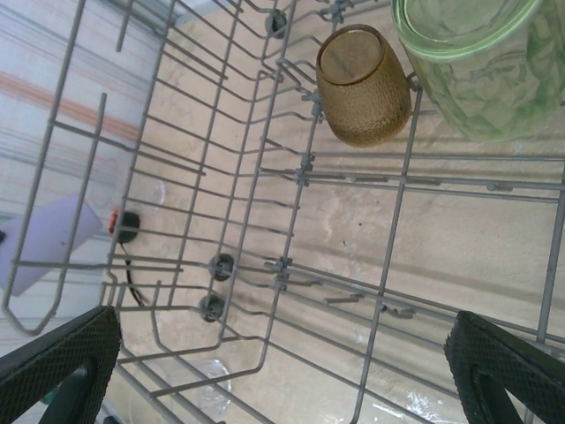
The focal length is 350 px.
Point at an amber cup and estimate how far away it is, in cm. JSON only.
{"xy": [364, 87], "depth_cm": 24.2}
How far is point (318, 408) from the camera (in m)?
0.338
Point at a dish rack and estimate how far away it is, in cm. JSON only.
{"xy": [253, 180], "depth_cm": 39.4}
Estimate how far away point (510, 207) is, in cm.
27.2
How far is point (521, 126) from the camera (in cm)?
23.1
